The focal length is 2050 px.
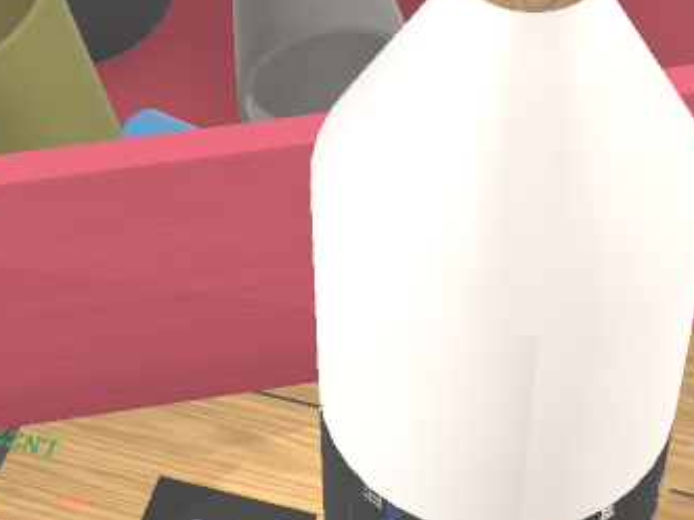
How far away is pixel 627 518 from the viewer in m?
0.494

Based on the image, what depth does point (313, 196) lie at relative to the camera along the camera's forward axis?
439mm

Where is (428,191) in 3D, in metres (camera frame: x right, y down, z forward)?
(0.016, -0.014, 0.410)

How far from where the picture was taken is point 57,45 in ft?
2.094

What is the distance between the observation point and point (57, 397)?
26.60 inches

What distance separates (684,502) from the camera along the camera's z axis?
66.2 centimetres

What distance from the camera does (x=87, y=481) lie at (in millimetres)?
671

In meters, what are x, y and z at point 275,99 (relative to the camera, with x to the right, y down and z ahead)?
(-0.026, -0.059, 0.756)

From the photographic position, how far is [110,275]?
0.632 m

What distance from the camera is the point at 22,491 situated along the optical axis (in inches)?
26.31

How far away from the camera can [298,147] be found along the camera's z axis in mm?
601
